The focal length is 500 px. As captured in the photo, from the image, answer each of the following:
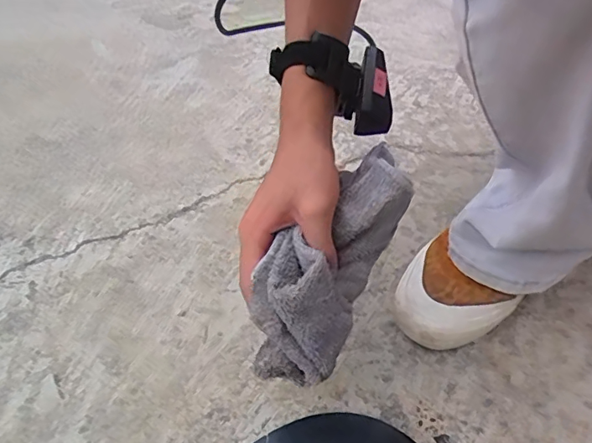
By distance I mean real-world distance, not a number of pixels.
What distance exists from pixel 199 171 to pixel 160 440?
0.38m

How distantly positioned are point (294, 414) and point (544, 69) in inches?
12.85

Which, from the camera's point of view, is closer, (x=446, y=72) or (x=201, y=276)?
(x=201, y=276)

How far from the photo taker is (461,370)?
0.44 m

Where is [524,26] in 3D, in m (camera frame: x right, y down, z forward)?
(0.098, -0.083, 0.217)

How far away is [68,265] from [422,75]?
625 millimetres

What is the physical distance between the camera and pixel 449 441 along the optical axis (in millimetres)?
392

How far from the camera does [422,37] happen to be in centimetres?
98.5

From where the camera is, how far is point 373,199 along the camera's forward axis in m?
0.38

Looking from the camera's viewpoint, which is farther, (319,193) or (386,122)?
(386,122)

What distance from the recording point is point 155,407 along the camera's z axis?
1.449 ft

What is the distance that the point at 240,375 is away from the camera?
1.501ft

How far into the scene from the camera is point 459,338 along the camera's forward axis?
0.45 m

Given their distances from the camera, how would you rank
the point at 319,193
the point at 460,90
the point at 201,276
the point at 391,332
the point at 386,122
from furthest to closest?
1. the point at 460,90
2. the point at 201,276
3. the point at 391,332
4. the point at 386,122
5. the point at 319,193

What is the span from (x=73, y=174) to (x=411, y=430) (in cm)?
56.2

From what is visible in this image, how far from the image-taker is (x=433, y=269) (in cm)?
48.0

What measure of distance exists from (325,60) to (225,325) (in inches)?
10.59

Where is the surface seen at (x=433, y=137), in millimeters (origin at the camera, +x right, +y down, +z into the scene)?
(198, -119, 724)

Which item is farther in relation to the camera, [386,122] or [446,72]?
[446,72]

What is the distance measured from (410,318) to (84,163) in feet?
1.71

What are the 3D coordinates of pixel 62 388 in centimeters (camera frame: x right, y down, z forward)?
(-21.5, 15.5, 46.6)

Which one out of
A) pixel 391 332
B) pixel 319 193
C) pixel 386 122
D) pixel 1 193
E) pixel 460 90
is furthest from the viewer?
pixel 460 90

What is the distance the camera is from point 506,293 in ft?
1.49
